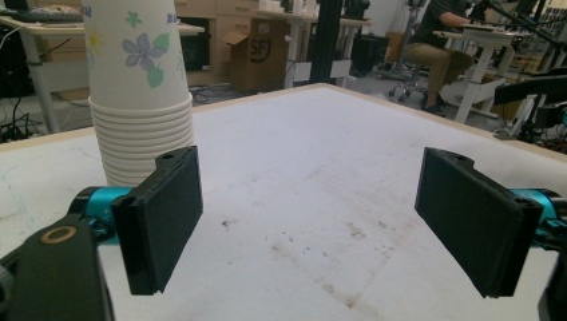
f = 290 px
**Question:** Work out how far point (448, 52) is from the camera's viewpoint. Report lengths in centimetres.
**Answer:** 263.7 centimetres

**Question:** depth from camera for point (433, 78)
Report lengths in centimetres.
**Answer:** 272.7 centimetres

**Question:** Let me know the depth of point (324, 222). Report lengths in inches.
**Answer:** 10.5 inches

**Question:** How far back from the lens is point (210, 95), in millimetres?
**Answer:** 2584 millimetres

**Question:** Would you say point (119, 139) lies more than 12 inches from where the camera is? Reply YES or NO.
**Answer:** NO

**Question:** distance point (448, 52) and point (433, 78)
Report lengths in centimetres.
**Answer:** 24.4 centimetres

